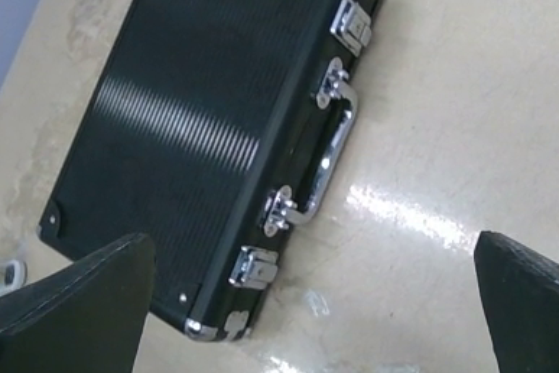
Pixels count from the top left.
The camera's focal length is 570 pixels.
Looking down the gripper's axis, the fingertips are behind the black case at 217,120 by 20.8 centimeters.
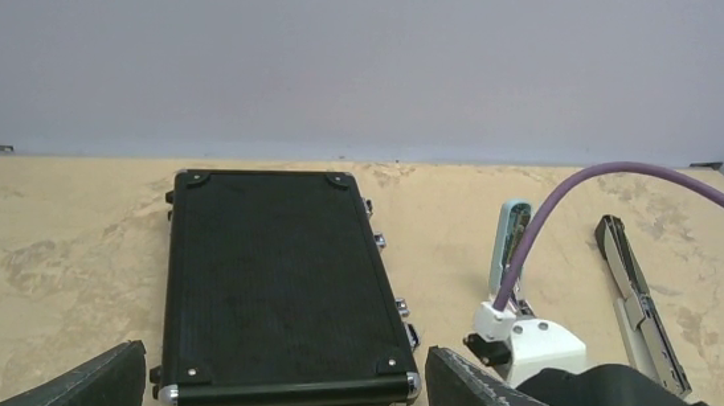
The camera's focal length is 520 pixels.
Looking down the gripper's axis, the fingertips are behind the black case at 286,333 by 16.6 centimeters.
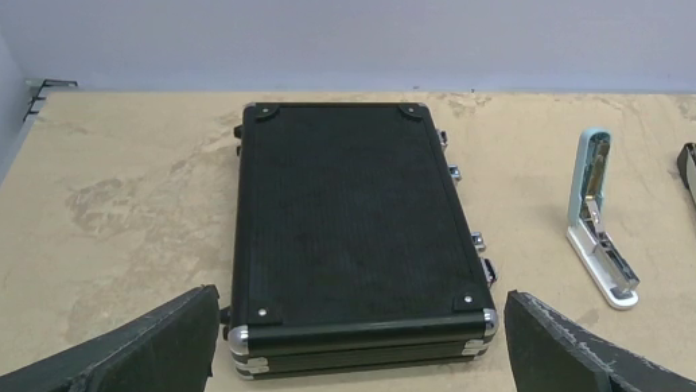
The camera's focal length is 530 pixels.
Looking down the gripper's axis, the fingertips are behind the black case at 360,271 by 16.7 centimeters.
